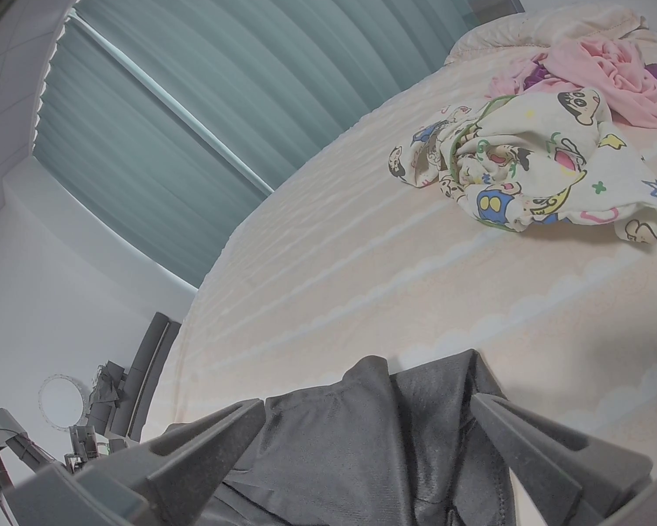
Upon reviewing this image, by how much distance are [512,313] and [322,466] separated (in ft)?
0.560

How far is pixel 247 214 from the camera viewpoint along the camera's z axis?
1.773 meters

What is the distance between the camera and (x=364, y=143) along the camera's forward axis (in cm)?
61.7

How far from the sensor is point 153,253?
209.8 cm

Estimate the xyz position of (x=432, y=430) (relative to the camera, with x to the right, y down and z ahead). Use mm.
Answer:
(56, 92, 96)

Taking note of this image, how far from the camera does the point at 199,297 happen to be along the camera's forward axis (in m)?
1.009

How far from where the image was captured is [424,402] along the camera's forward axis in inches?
4.34

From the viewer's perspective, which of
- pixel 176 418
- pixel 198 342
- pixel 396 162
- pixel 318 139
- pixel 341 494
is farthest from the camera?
pixel 318 139

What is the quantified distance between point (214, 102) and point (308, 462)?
5.694 ft

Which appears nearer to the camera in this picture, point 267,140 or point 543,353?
point 543,353

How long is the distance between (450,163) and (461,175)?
2.0 centimetres

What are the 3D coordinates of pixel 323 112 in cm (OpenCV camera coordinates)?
(-4.9, -89.7, 123.9)

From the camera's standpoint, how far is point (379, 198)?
333 mm

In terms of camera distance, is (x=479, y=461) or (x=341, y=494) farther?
(x=341, y=494)

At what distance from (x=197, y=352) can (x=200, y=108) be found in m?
1.479

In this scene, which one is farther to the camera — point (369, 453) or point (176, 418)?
point (176, 418)

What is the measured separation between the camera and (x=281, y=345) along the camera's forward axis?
0.282 meters

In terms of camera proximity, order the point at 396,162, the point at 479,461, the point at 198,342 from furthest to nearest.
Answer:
the point at 198,342 → the point at 396,162 → the point at 479,461

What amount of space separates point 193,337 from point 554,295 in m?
0.865

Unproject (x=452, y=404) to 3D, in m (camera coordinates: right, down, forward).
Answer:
(0.067, 0.077, 0.098)

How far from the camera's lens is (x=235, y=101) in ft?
3.992

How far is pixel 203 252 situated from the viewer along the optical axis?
2.095 meters

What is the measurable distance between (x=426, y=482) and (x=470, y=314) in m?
0.111
